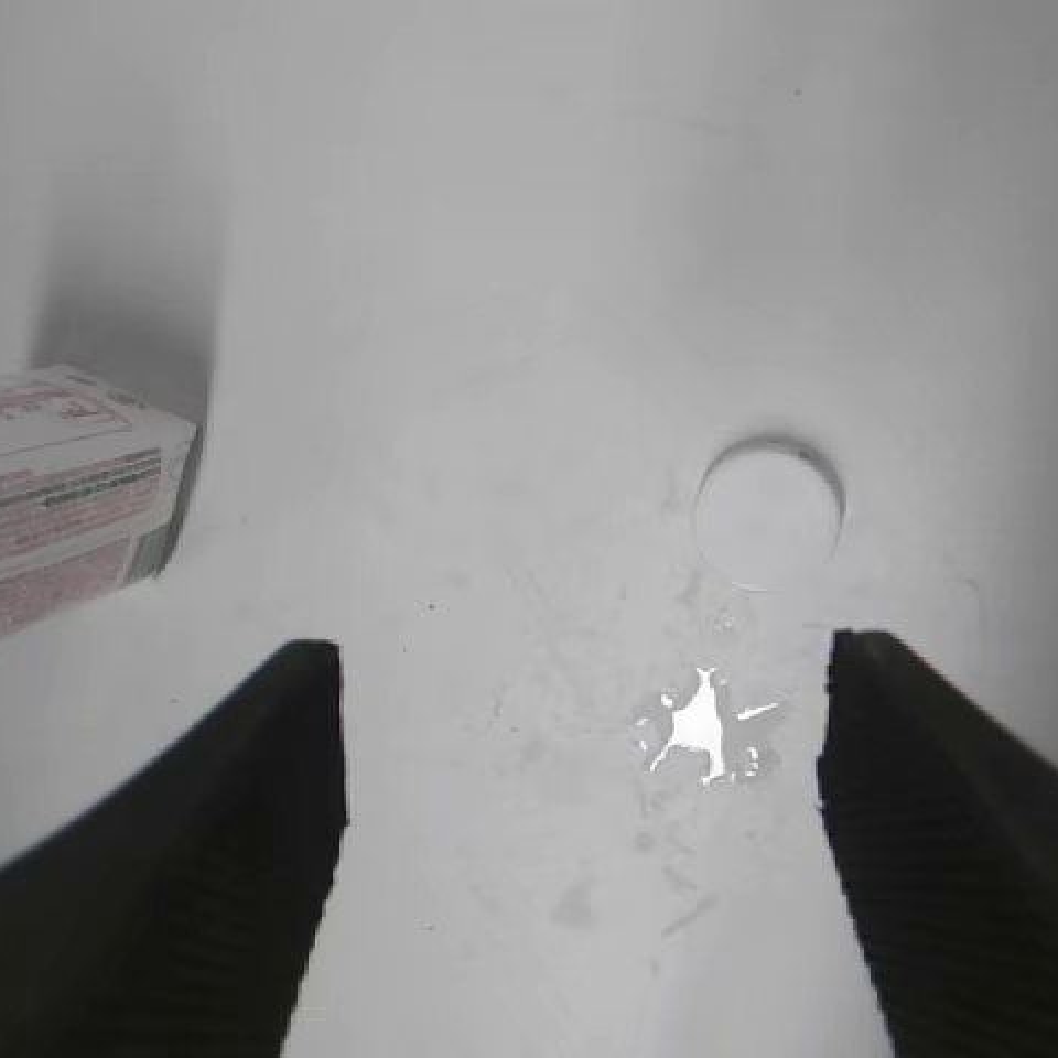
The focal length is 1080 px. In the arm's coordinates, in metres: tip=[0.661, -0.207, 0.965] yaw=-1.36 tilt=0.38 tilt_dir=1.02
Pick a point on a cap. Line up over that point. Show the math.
Cap: at (770, 519)
Where the gripper would land: (756, 476)
Offset right in the image ≈ 0.004 m
Offset up in the image ≈ -0.012 m
Image right, in the arm's axes = (cos(yaw), sin(yaw)) = (cos(-1.36), sin(-1.36)) = (0.209, -0.978)
Image up, in the arm's axes = (-sin(yaw), cos(yaw)) = (0.978, 0.209)
Move = offset right × image right + offset up × image up = 0.004 × (0.209, -0.978) + (-0.012) × (0.978, 0.209) = (-0.011, -0.006) m
New position = tip + move = (0.661, -0.207) + (-0.011, -0.006) = (0.650, -0.213) m
Distance to move = √((-0.011)² + (-0.006)²) = 0.013 m
Lined up to begin with (within 0.02 m)? 0.013 < 0.02, so yes
